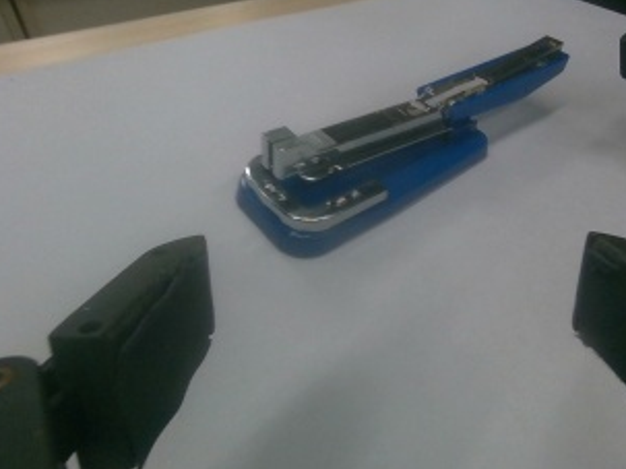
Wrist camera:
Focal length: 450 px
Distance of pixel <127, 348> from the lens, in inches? Close to 3 in.
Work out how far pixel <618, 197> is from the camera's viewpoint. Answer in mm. 220 mm.
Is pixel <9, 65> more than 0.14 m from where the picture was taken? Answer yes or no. Yes
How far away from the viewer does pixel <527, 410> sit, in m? Somewhere near 0.14 m.
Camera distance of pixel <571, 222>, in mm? Maybe 206 mm.
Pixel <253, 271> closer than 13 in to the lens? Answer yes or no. Yes
